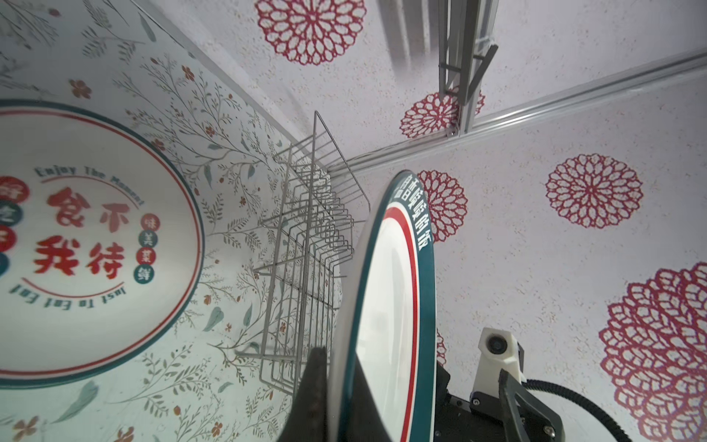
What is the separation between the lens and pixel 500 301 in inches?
24.47

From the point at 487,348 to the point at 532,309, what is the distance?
1.410ft

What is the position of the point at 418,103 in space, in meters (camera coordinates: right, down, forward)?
(0.210, -0.266, 0.603)

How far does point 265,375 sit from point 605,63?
35.41 inches

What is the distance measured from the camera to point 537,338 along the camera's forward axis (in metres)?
0.579

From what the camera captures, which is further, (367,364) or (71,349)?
(71,349)

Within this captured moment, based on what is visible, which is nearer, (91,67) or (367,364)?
(367,364)

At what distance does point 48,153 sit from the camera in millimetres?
201

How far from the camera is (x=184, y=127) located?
32.7 cm

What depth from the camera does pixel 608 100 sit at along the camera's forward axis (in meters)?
0.603

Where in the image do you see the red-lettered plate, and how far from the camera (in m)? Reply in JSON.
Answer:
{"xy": [87, 236], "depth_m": 0.214}

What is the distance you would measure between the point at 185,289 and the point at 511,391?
0.315 meters

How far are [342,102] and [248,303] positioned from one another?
45.0 centimetres

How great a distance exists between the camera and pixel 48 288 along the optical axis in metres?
0.188

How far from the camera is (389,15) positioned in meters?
0.399

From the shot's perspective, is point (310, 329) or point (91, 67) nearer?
point (91, 67)

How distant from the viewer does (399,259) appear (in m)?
0.195

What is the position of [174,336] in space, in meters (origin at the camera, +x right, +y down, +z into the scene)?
(-0.171, 0.119, 0.268)
